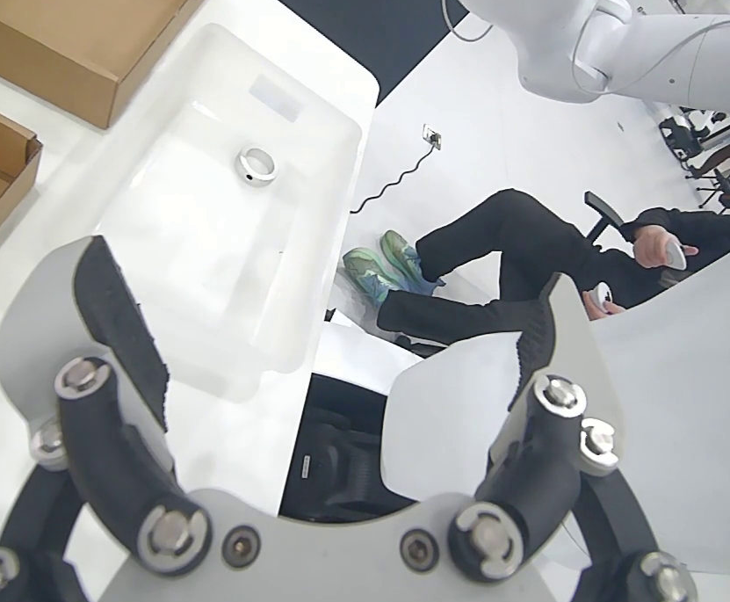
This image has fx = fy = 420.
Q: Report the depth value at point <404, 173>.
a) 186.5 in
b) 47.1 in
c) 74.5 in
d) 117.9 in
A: c
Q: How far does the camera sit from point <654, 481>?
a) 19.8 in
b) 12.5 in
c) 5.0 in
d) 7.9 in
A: b
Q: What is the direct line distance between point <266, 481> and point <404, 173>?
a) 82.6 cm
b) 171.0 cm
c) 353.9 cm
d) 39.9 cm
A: b
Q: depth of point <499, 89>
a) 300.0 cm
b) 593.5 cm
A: a
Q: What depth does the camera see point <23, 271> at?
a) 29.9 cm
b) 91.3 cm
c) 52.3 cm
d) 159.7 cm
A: a
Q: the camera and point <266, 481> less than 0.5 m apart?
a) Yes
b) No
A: a
